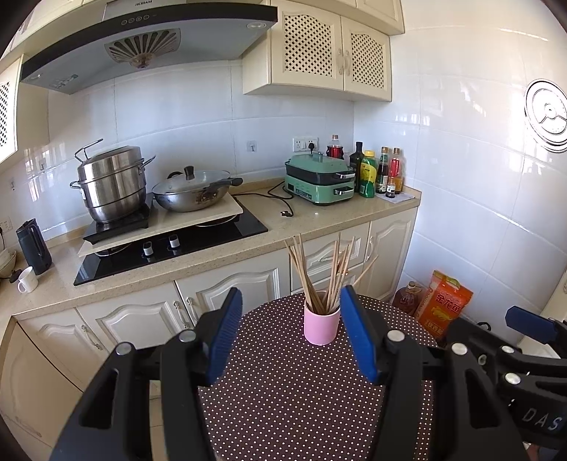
Prompt: Which one is closer to the lens, the surface at x=171, y=154 or the surface at x=283, y=236, in this image?
Response: surface at x=283, y=236

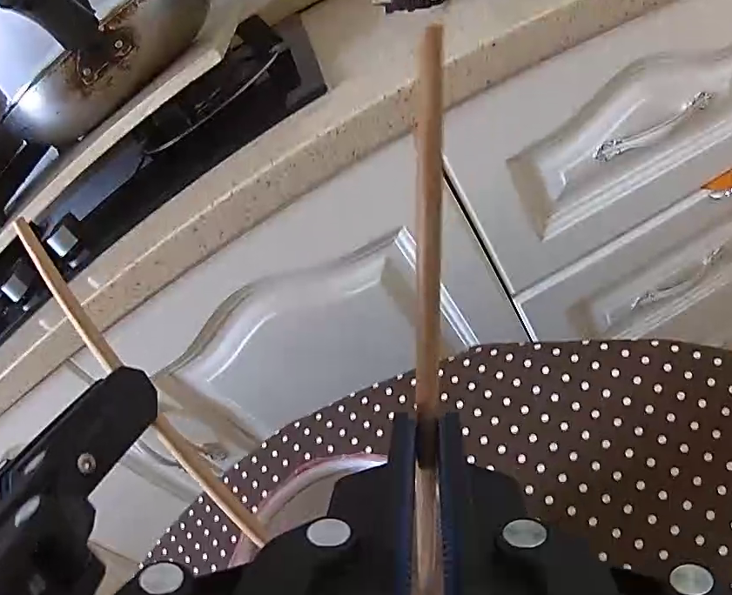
Prompt: Which one is closer to the lens, the surface at x=213, y=83 or the surface at x=325, y=194, in this image?
Response: surface at x=325, y=194

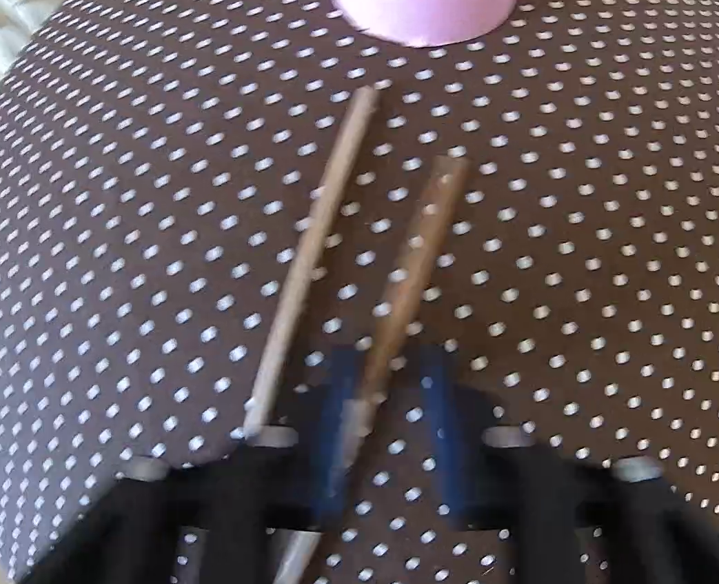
Prompt: Which one is closer to the lens, the surface at x=590, y=451 or the surface at x=194, y=485, in this image?
Response: surface at x=194, y=485

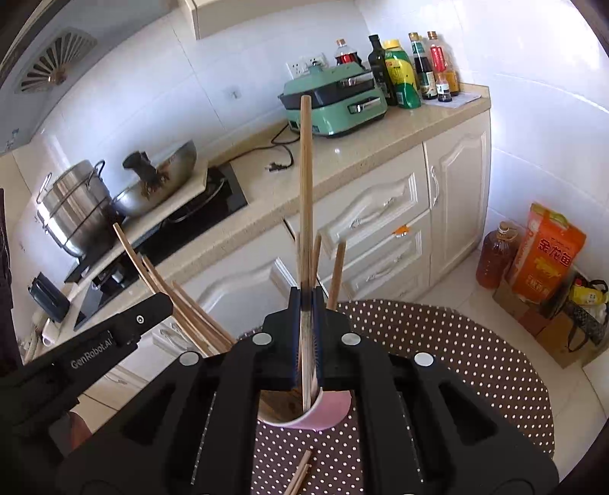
Prompt: Which one is closer to the lens, the surface at x=472, y=292 or the surface at x=406, y=314, in this image?
Response: surface at x=406, y=314

